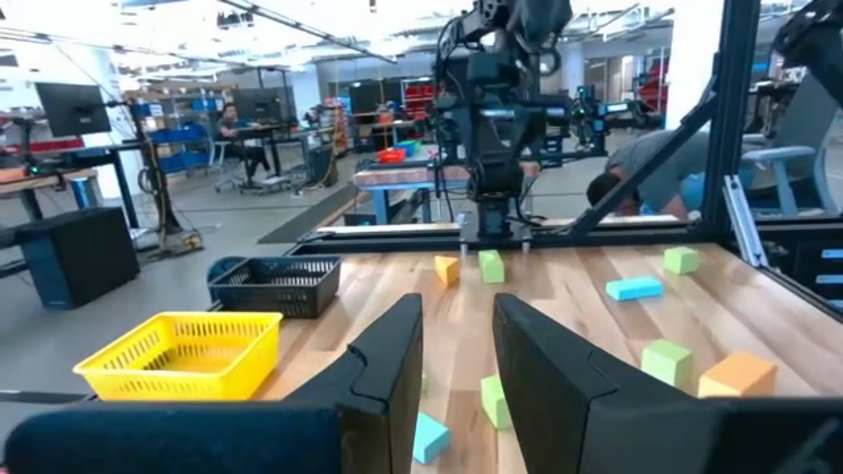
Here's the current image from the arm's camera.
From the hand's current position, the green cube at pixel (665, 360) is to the right.
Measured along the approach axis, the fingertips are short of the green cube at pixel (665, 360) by 0.219 m.
